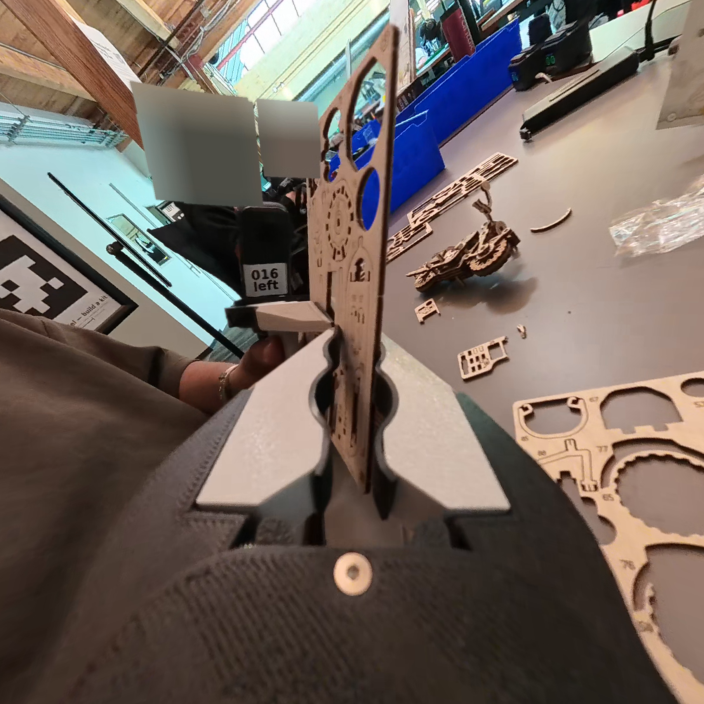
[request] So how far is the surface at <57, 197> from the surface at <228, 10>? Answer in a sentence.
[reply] The vector from the surface at <57, 197> to the surface at <228, 10> has a length of 3804 millimeters.
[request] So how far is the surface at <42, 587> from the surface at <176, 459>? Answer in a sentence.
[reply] The vector from the surface at <42, 587> to the surface at <176, 459> has a length of 208 millimeters.
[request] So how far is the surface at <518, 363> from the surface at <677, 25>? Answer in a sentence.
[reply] The vector from the surface at <518, 363> to the surface at <677, 25> has a length of 573 millimeters.
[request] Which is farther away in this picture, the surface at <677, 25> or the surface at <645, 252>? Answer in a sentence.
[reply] Between the surface at <677, 25> and the surface at <645, 252>, the more distant from the lens is the surface at <677, 25>.
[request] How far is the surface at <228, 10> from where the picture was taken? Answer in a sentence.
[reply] From the lens, the surface at <228, 10> is about 4758 millimeters away.
